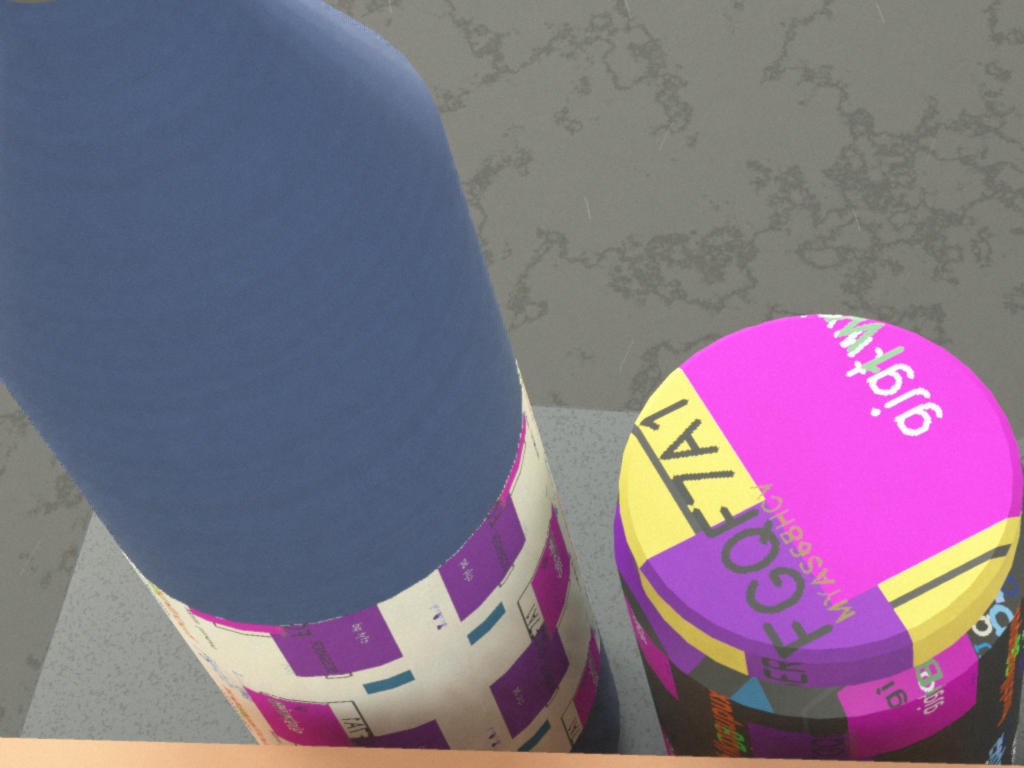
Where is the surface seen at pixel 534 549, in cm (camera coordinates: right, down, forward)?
(0.5, 3.4, 41.5)

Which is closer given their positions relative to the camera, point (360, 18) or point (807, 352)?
point (807, 352)

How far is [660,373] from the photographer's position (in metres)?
1.350

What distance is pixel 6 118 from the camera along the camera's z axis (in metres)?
0.298

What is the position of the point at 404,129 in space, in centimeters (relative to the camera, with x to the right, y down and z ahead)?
(-1.8, -4.1, 32.7)

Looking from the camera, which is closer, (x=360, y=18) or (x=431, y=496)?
(x=431, y=496)

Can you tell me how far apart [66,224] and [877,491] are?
0.171m

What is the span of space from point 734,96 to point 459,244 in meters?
1.154

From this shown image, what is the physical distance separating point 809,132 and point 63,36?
119.4 centimetres

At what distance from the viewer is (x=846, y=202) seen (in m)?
1.400

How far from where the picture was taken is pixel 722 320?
4.478 feet

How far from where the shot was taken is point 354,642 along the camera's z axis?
38.9cm

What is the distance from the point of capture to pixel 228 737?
21.47 inches

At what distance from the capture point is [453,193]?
339 mm

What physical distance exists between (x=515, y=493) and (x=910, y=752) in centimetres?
9.8

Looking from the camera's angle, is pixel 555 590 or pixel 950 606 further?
pixel 555 590

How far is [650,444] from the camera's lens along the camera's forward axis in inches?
15.99
